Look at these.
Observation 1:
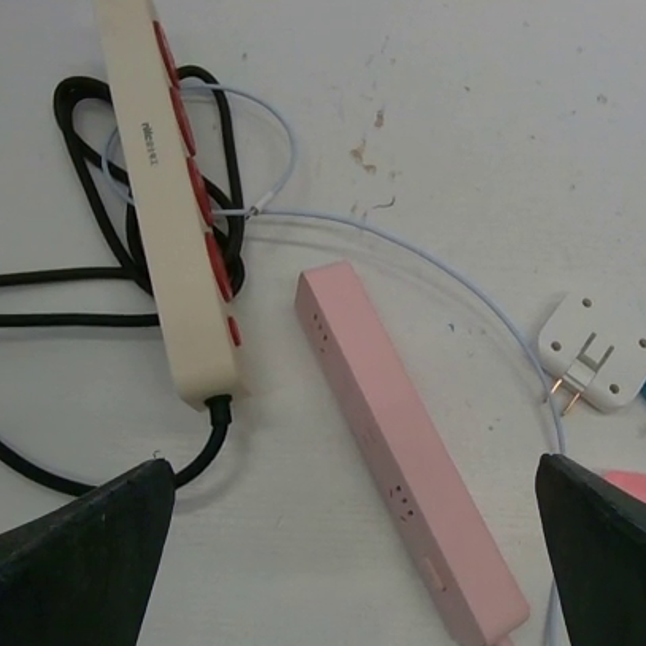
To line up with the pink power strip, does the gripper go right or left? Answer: right
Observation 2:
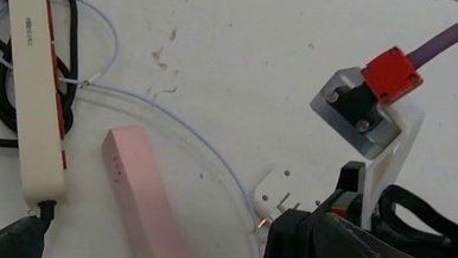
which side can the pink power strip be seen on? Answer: left
